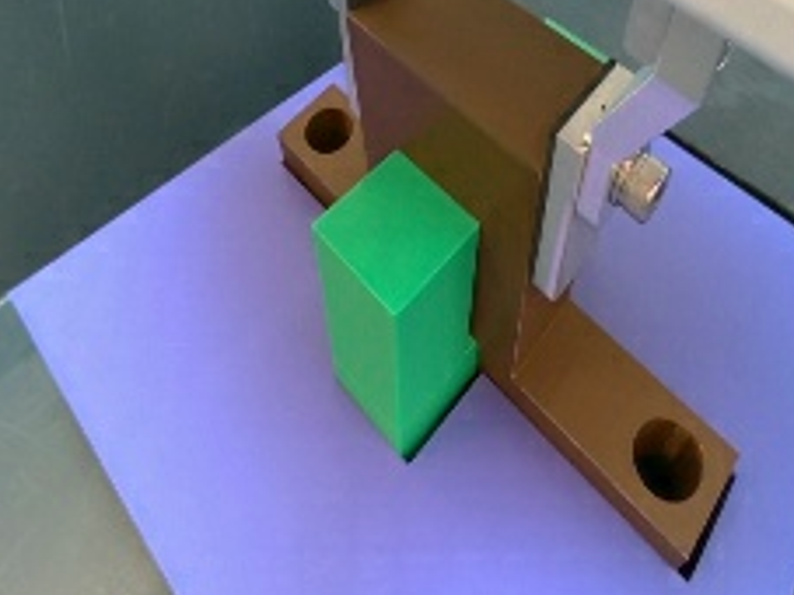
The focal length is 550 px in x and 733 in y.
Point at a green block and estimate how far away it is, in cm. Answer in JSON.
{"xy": [403, 288], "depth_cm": 12.9}
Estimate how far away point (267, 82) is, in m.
0.317
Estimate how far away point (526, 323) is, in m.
0.152
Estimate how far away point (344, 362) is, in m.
0.163
